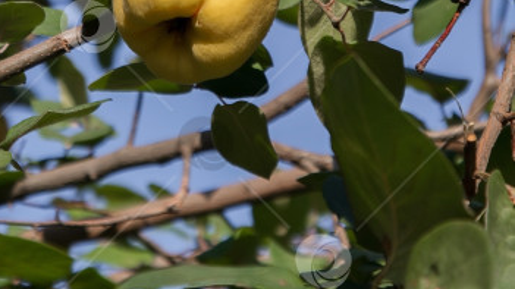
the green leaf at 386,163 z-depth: 68 cm
